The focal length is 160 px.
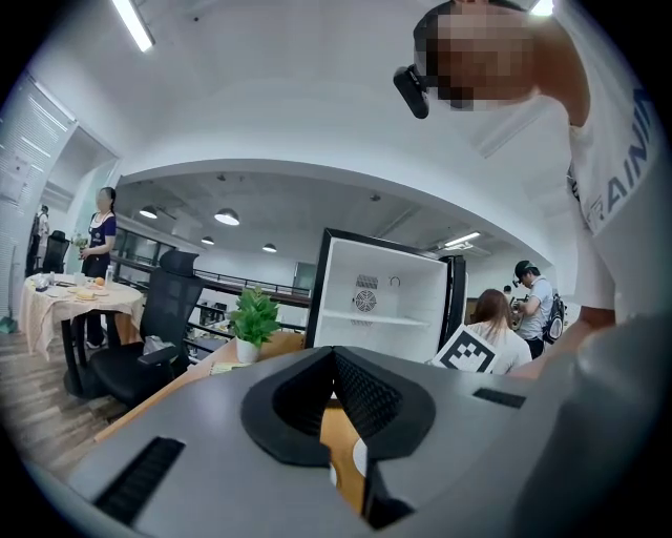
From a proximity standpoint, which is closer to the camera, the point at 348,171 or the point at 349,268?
the point at 349,268

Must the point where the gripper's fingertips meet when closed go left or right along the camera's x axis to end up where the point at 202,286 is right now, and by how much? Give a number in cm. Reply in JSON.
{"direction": "left", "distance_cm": 83.3}

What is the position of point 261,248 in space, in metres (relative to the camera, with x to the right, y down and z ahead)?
(-2.502, -0.771, 5.309)

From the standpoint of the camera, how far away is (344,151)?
1323 mm

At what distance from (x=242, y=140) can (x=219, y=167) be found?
0.37 metres

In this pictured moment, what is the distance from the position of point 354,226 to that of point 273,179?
2.23 metres

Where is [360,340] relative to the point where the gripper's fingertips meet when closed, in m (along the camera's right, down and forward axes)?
(0.101, 0.223, 0.474)

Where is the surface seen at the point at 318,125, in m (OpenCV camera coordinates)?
(-0.152, -1.562, 1.355)

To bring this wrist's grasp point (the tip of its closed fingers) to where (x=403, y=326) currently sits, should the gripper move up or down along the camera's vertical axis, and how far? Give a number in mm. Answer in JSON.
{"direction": "down", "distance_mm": 167}

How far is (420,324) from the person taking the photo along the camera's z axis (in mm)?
446

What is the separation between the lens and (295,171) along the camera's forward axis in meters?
1.37

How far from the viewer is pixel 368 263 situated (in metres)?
0.58

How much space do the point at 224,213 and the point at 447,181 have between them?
375.0 centimetres

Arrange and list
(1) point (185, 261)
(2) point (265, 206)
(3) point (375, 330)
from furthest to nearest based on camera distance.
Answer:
(2) point (265, 206) → (1) point (185, 261) → (3) point (375, 330)

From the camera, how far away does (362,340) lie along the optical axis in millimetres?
585

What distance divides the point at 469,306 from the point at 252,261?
24.467 ft

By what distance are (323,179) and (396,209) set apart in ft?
7.19

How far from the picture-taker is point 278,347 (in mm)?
713

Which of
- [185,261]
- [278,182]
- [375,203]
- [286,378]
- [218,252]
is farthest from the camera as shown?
[218,252]

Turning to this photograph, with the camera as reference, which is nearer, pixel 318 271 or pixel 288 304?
pixel 318 271

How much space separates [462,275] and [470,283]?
5724mm

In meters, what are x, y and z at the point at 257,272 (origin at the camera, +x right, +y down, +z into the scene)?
(-2.729, 0.088, 5.459)

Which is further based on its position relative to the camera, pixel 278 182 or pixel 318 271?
pixel 278 182

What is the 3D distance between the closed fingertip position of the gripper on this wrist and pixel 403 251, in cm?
37.4

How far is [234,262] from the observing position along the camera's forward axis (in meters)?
5.34

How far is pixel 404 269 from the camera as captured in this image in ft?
1.81

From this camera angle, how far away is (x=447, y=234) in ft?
11.86
